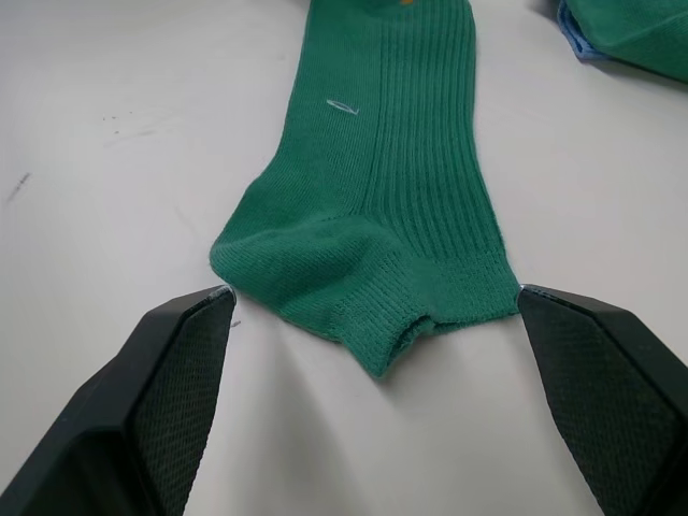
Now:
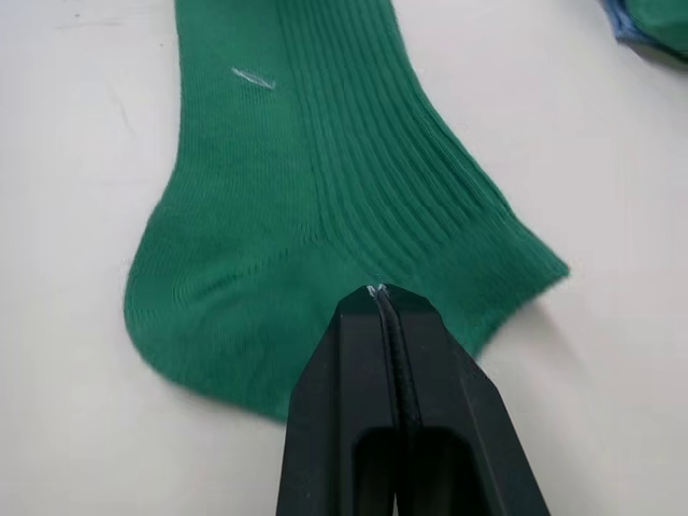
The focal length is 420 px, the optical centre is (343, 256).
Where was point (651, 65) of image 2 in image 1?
[612, 77]
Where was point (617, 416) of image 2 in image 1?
hidden
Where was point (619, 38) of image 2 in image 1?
[581, 58]
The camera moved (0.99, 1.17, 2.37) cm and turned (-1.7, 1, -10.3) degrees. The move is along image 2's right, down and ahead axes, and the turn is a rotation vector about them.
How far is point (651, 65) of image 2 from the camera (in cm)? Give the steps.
Same point in image 1: (612, 77)
Lens distortion: too large to triangulate
Depth ~ 15.8 cm
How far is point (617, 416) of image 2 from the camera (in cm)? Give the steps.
Same point in image 1: hidden, so can't triangulate
Depth ~ 9.5 cm
